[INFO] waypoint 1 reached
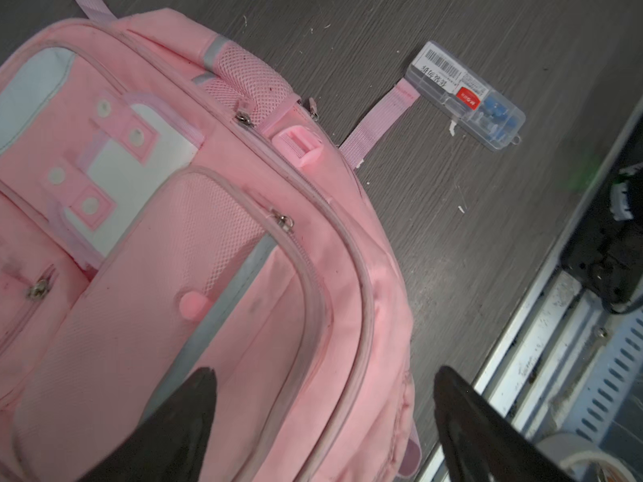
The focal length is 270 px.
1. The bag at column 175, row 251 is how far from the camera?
About 16.8cm
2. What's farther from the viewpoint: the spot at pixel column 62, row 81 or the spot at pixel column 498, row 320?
The spot at pixel column 498, row 320
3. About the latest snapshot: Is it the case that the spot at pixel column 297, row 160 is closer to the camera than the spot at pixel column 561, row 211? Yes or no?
Yes
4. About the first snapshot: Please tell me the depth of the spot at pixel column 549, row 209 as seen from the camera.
About 28.2cm
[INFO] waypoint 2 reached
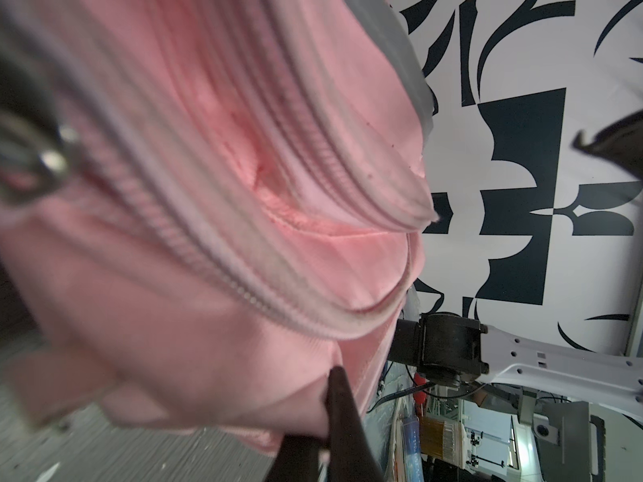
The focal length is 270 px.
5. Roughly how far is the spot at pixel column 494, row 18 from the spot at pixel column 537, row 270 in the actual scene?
About 47.8cm
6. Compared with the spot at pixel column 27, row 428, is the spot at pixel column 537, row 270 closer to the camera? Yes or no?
No
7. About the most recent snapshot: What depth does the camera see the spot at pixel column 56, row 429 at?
About 10.5cm
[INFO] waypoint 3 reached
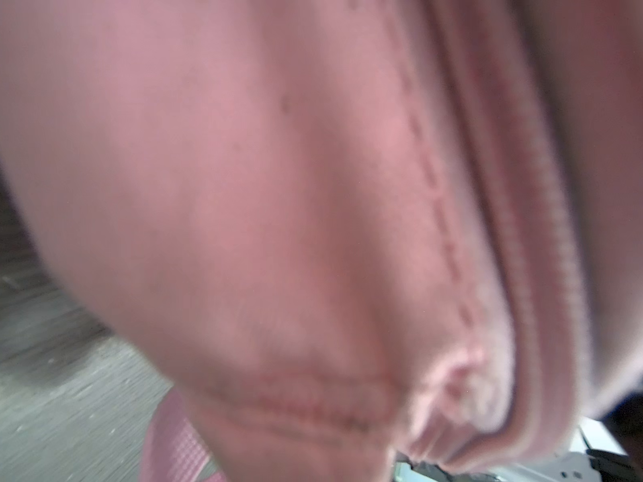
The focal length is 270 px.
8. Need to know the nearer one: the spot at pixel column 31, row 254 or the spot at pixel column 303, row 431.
The spot at pixel column 303, row 431
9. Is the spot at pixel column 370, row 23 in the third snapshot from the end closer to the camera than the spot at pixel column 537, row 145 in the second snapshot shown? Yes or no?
Yes
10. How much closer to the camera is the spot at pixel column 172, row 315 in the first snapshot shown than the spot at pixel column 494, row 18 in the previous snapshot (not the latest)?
30.2cm
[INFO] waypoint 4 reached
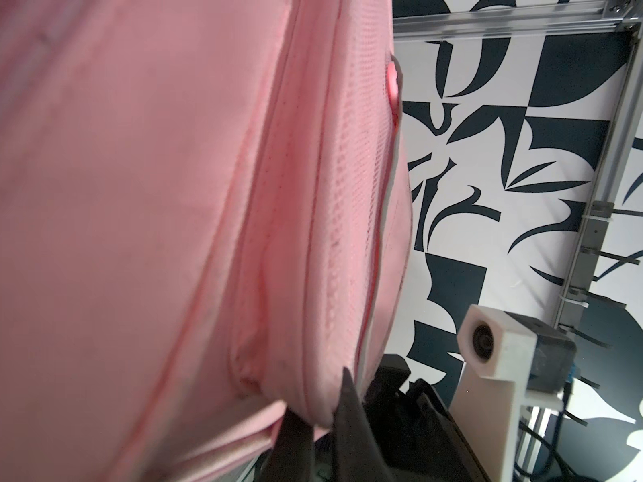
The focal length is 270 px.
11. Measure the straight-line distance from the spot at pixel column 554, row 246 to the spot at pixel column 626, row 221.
About 11.6cm
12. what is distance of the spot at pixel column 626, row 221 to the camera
About 51.2cm
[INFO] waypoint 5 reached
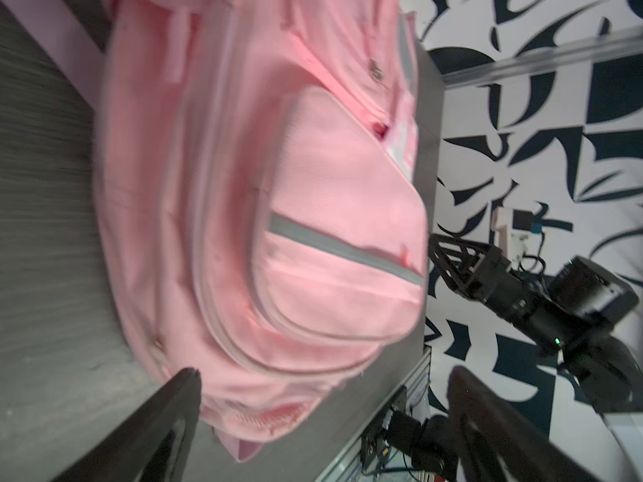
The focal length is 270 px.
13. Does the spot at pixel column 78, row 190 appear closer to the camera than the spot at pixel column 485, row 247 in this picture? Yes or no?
Yes
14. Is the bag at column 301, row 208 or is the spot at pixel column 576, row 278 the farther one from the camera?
The spot at pixel column 576, row 278
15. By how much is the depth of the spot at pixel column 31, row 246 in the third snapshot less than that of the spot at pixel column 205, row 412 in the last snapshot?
10.9cm
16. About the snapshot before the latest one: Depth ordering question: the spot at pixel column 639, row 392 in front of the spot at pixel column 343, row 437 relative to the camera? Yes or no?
No
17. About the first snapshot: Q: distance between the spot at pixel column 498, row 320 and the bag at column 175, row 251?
About 29.7cm
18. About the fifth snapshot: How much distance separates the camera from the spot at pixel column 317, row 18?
About 15.8cm
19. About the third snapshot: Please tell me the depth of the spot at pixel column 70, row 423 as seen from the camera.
About 11.1cm
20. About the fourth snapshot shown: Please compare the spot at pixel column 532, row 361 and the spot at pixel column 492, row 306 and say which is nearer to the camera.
The spot at pixel column 532, row 361
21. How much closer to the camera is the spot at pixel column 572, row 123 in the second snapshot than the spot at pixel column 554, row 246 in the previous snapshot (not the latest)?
8.4cm
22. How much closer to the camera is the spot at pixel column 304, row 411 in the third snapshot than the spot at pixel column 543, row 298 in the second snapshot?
54.6cm
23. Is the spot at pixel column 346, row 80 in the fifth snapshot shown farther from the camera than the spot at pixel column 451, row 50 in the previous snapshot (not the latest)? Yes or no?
No
